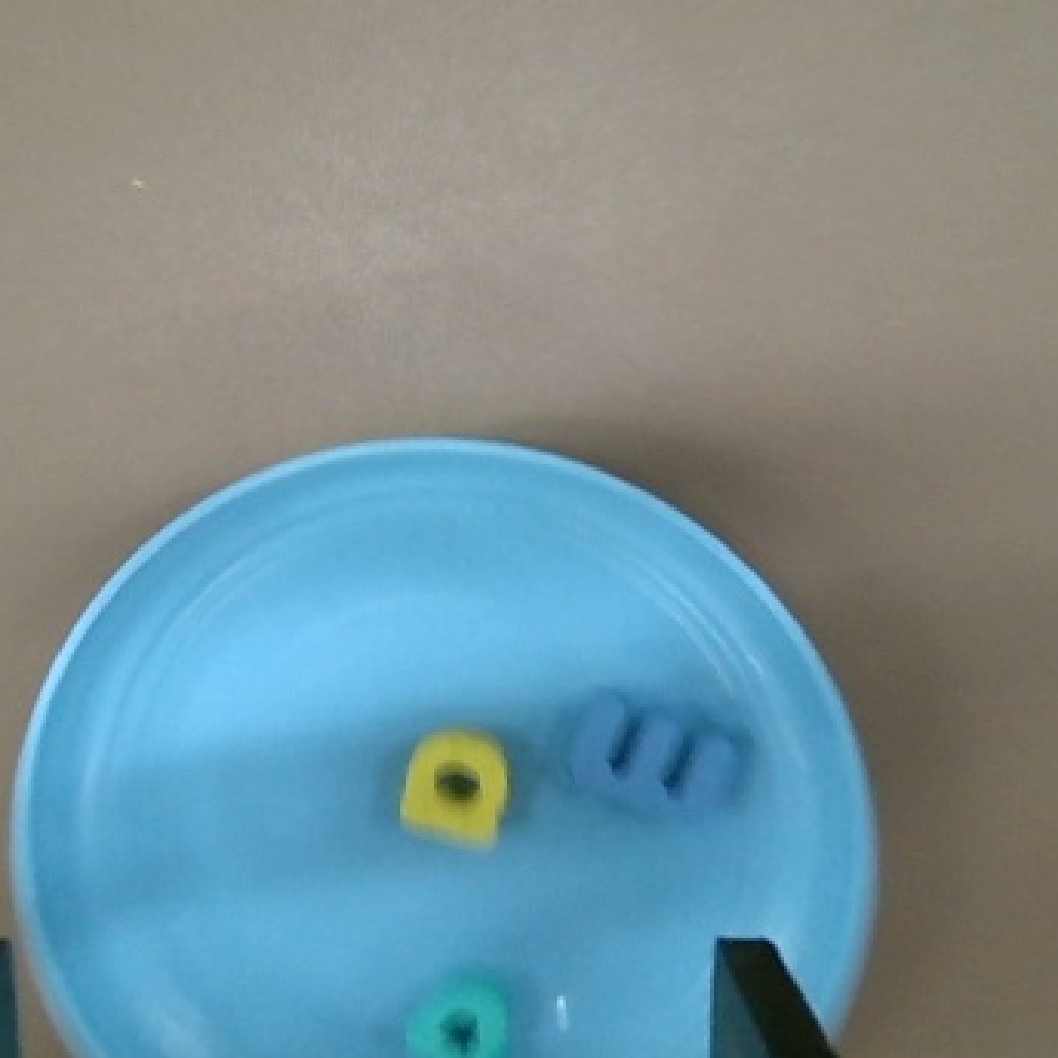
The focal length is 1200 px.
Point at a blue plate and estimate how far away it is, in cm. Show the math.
Location: (158, 687)
Opposite edges: (13, 839), (875, 839)
Apparent size = 875 - 13 = 862 px
Real size ~ 19.6 cm
Depth = focal length * real size / apparent size = 1200 * 19.6 / 862 = 27.3 cm
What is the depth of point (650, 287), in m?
0.28
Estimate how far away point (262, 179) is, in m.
0.28
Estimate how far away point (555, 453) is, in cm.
28.6
